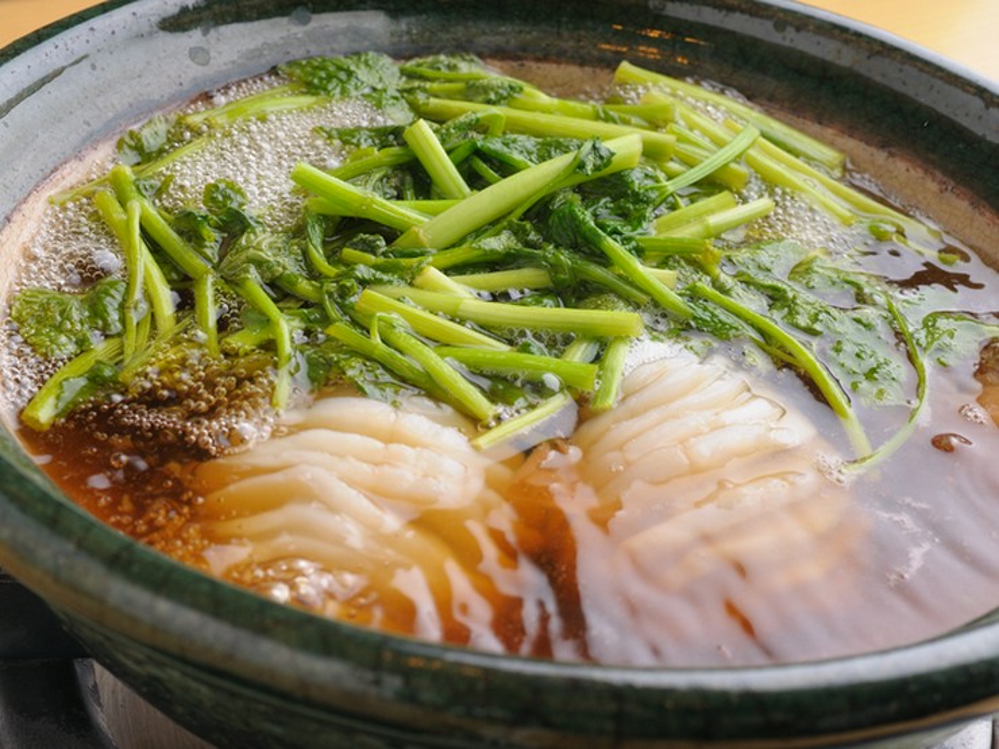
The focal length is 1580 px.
* **camera depth of the point at <756, 617> (inches):** 11
* **distance from camera to the leafy greens pile (inches):** 14
* **viewer distance to the point at <238, 177> (inches):** 15
* **the green leaf at pixel <344, 74> vs the green stem at pixel <524, 313> closest:** green stem
* **lens-to-point at <555, 553> distance (inches):** 12
* **camera-to-point at <741, 37> distance (inches):** 16
* **range the green stem at pixel <524, 313> to the green leaf at pixel <344, 74> (inches):** 4
